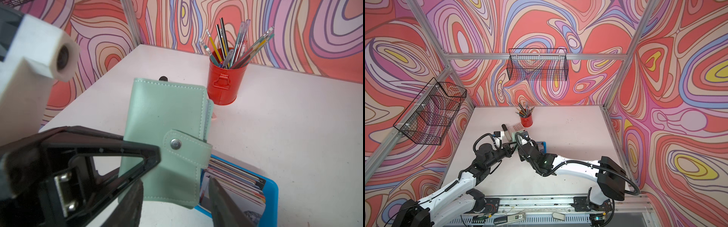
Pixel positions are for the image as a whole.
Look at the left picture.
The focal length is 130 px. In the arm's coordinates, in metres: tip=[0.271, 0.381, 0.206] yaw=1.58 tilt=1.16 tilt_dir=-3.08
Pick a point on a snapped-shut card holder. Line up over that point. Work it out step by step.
Snapped-shut card holder: at (167, 118)
Where the gripper would land: (176, 193)
Gap right in the image ≈ -0.004 m
Gap up in the image ≈ 0.048 m
Image right, in the arm's axes = (cos(yaw), sin(yaw)) = (cos(1.58), sin(1.58)) = (-0.009, 1.000)
Image up, in the arm's axes = (-sin(yaw), cos(yaw)) = (-1.000, -0.009)
Move = gap right × image right + gap up × image up = -0.004 × (-0.009, 1.000) + 0.048 × (-1.000, -0.009) = (-0.048, -0.004) m
Goal = tip + move = (0.271, 0.381) + (-0.048, -0.004) = (0.223, 0.377) m
Length of the move = √((-0.048)² + (-0.004)²) = 0.048 m
Lined up before the move (within 0.02 m)? 0.048 ≥ 0.02, so no
